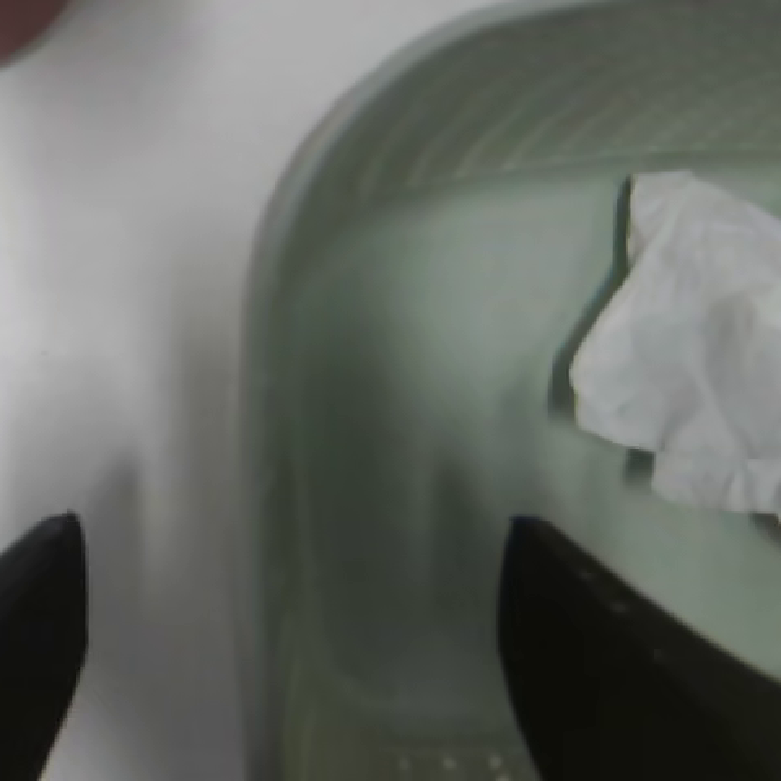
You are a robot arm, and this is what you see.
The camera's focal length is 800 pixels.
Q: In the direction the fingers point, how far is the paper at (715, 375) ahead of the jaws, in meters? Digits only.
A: 0.037
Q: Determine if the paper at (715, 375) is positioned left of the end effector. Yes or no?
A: No
